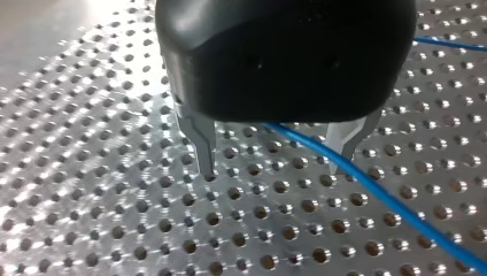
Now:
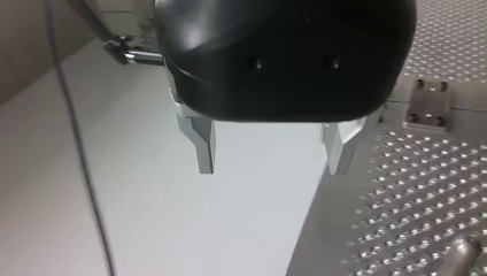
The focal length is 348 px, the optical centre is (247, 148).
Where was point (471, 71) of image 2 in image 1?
out of view
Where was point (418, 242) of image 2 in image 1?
out of view
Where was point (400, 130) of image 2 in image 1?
out of view
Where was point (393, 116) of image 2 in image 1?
out of view
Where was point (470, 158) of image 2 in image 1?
out of view
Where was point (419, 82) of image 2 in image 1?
out of view
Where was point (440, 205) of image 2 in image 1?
out of view
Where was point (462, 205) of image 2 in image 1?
out of view
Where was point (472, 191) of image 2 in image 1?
out of view
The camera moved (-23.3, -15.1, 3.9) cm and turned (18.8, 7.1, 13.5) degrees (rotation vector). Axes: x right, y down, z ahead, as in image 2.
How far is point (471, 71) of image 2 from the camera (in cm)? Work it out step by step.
Same point in image 1: out of view, so can't triangulate
Estimated depth ~ 51.2 cm
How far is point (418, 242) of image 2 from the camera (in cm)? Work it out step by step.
Same point in image 1: out of view, so can't triangulate
Estimated depth ~ 33.1 cm
